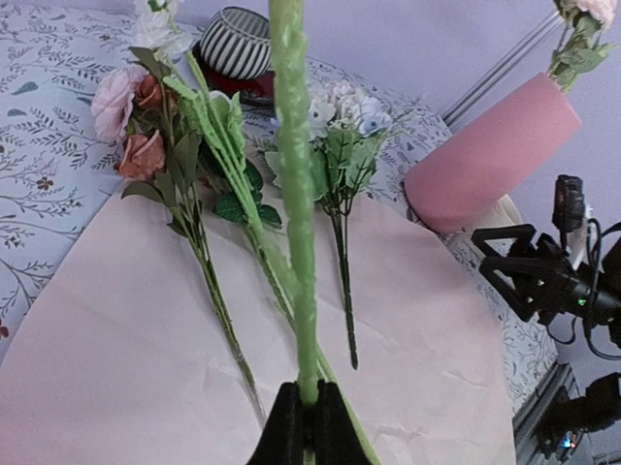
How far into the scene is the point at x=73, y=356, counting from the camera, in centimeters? 17.2 centimeters or so.
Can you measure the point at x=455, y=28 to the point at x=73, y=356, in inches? That's roughly 32.0 inches.
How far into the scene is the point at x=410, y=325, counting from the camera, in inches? 13.8 inches, roughly.
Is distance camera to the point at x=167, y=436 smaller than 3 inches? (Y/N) N.
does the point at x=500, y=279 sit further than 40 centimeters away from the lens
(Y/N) N.
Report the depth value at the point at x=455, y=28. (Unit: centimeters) Looks like 57.6 centimeters.
